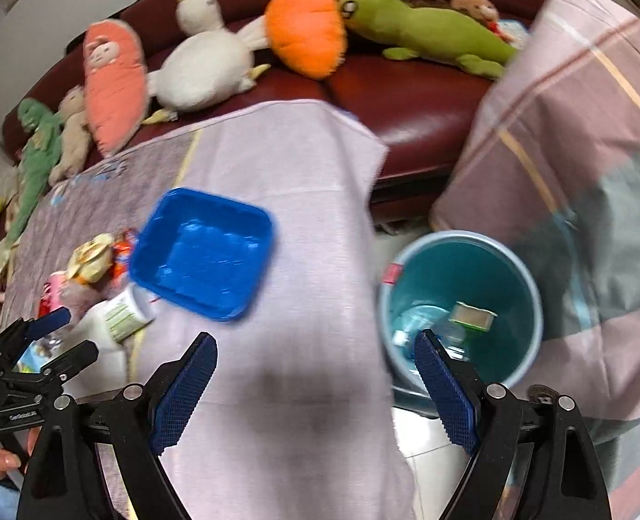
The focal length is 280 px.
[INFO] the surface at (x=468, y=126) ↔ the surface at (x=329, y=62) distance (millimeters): 432
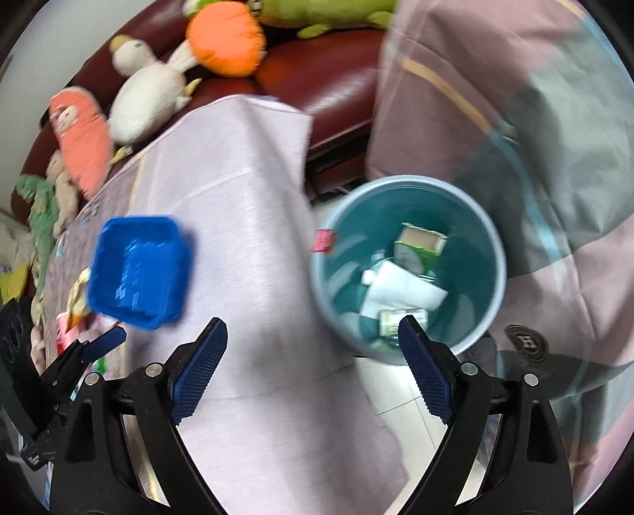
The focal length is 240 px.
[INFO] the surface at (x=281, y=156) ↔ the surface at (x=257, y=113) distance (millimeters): 107
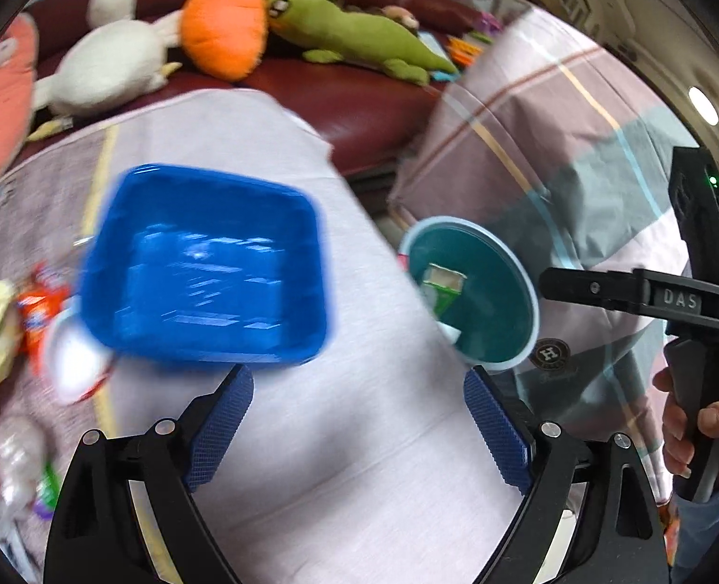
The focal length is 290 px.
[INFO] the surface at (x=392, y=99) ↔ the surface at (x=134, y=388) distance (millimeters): 739
